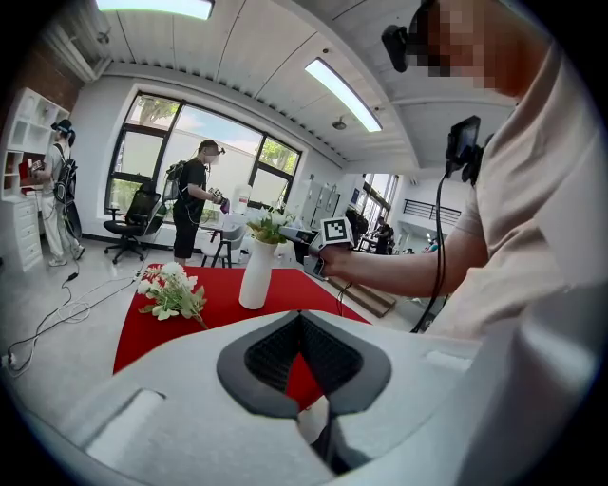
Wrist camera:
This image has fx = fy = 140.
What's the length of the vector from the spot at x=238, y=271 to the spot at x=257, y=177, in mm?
around 2680mm

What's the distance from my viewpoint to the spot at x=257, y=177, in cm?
around 283.1cm

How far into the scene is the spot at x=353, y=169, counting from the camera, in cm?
around 338.4cm

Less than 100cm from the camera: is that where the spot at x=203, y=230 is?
nope

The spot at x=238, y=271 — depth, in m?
around 0.690m

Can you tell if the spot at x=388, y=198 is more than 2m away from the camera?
yep

